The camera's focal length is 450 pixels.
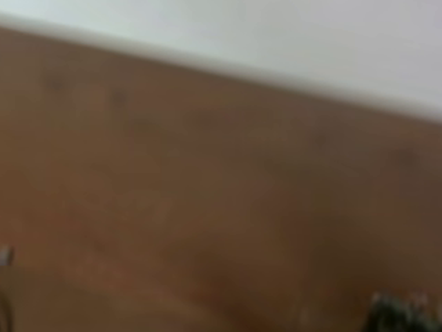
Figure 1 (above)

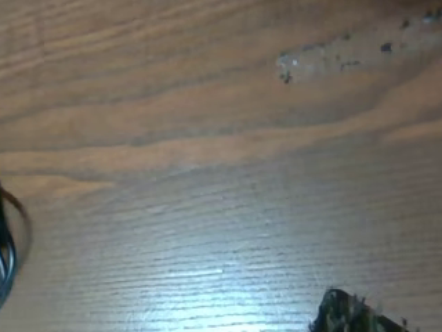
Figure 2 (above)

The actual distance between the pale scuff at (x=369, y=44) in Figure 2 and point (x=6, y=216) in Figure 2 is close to twenty-three centimetres.
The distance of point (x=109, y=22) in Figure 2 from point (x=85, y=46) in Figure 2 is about two centimetres.
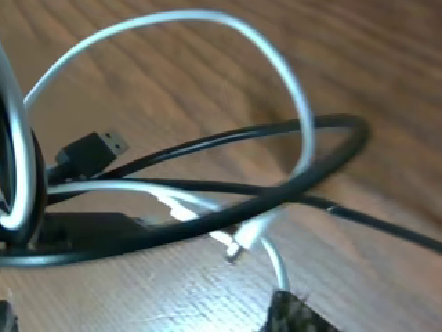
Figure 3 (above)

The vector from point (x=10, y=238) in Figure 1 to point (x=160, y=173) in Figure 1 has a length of sixteen centimetres.
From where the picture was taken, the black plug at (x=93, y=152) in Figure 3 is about seventeen centimetres away.
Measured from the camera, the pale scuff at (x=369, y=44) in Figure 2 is twenty-three centimetres away.
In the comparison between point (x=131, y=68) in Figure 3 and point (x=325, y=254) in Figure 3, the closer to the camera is point (x=325, y=254) in Figure 3.
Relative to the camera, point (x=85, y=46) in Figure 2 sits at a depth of twenty-five centimetres.
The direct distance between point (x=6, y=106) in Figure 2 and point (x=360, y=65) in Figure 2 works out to twenty centimetres.
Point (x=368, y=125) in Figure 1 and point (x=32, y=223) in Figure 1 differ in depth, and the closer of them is point (x=32, y=223) in Figure 1.
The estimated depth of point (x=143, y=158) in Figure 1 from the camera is forty-eight centimetres.
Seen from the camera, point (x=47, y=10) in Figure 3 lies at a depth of thirty-two centimetres.
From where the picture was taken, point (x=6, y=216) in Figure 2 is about twenty-seven centimetres away.
